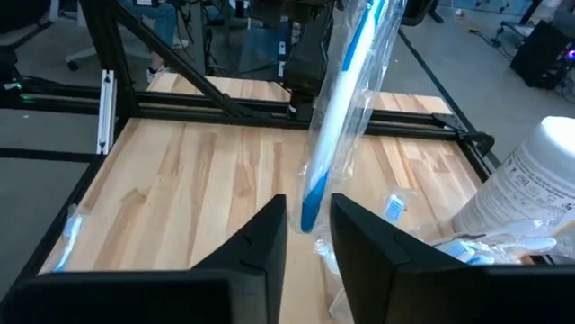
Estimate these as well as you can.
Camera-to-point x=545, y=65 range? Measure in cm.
274 centimetres.
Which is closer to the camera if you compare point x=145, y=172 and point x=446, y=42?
Point x=145, y=172.
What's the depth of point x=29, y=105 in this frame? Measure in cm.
58 centimetres.
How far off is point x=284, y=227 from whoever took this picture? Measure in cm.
9 centimetres.
